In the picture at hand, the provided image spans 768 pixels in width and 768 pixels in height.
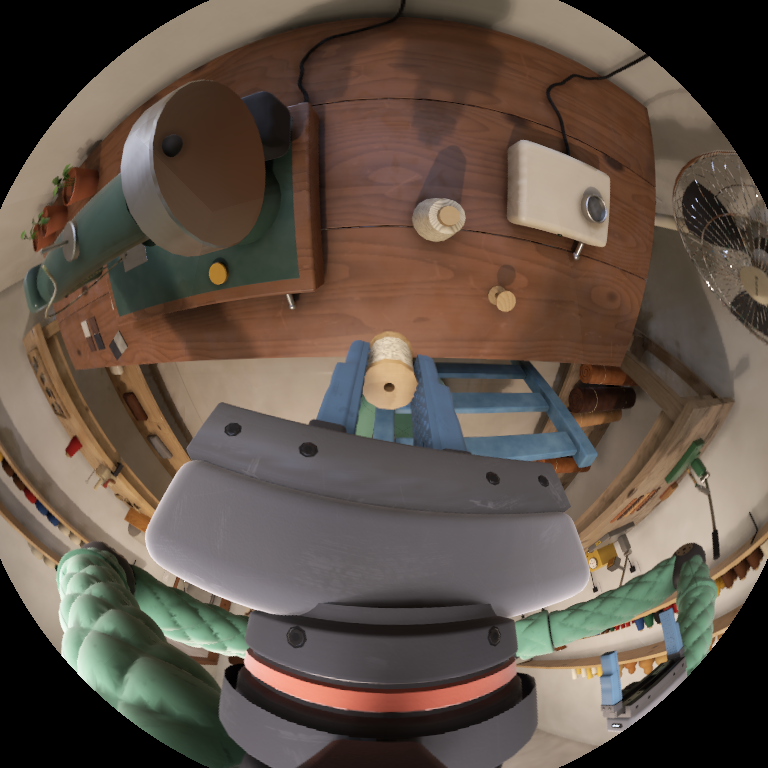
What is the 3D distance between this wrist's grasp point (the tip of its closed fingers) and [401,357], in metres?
0.019

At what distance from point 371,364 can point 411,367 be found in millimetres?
24

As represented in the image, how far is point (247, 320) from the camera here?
368 millimetres

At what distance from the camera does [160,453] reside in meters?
1.421

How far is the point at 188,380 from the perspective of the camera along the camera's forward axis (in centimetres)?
137.9

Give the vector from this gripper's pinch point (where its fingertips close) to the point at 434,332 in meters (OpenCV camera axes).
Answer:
(0.073, -0.065, 0.222)

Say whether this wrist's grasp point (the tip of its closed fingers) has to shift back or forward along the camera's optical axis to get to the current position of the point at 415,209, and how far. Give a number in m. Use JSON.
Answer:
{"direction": "forward", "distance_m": 0.109}

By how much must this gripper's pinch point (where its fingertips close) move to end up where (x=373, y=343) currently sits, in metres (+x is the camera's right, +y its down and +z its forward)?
(-0.010, -0.012, 0.005)

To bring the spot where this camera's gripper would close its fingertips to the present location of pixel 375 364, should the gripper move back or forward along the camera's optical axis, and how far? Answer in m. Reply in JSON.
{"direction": "back", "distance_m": 0.026}

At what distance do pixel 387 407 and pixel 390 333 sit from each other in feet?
0.153

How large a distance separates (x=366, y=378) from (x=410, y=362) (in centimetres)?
2.8

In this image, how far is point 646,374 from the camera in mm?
512

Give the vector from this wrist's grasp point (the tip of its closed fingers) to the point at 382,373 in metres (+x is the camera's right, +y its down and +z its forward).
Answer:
(-0.004, 0.008, -0.025)

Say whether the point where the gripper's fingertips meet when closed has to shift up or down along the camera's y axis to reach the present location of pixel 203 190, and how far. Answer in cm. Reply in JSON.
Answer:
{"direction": "up", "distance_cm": 8.5}

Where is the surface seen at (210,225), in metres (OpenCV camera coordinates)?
(-0.092, -0.084, 0.094)

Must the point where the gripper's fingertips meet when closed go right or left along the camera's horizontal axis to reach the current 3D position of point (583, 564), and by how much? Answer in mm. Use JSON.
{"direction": "right", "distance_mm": 50}

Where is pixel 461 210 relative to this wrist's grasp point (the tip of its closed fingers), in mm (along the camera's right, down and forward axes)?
(73, -160, 52)

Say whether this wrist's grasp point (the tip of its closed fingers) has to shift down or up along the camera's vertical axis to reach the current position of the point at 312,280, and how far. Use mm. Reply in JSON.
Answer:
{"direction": "up", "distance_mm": 115}

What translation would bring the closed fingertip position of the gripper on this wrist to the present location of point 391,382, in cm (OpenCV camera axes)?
(0.0, 1.2, -2.2)

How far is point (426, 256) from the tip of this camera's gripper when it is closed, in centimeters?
23.2
